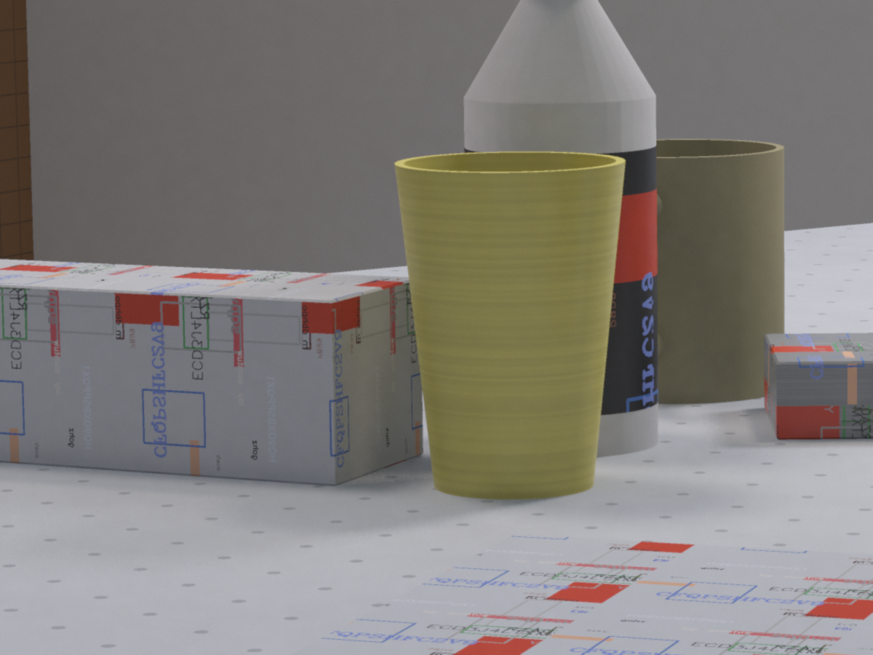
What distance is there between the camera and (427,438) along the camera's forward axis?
4.551ft

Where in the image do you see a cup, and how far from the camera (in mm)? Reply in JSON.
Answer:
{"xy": [511, 314], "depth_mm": 1244}

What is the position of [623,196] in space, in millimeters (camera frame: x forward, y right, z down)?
(1334, 67, -47)

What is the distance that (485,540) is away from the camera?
118.9 centimetres

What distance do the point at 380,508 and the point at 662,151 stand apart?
32.8 cm

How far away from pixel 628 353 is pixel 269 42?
4.23 meters

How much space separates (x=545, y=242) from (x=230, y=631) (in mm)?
232

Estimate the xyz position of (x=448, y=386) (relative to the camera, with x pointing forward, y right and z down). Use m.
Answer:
(1.260, 0.004, 0.020)

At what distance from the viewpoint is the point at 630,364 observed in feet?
4.41

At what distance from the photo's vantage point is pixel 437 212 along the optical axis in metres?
1.25

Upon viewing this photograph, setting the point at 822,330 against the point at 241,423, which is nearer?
the point at 241,423

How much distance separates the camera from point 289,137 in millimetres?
5540

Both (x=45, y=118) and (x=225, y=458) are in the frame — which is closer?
(x=225, y=458)

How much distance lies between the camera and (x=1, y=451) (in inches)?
53.03

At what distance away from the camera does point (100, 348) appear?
4.342 ft

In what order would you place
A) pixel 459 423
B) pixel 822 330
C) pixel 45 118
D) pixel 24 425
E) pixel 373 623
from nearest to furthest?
pixel 373 623 < pixel 459 423 < pixel 24 425 < pixel 822 330 < pixel 45 118

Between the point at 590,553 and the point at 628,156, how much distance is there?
215 mm

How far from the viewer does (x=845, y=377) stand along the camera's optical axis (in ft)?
4.49
